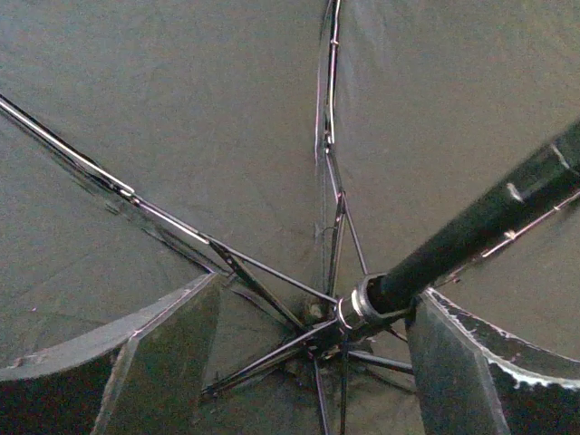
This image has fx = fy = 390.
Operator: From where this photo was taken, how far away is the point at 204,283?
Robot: 0.134 m
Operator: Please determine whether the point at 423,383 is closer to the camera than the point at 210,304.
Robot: yes
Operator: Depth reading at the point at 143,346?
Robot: 0.088 m
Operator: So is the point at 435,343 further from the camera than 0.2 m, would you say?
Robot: no
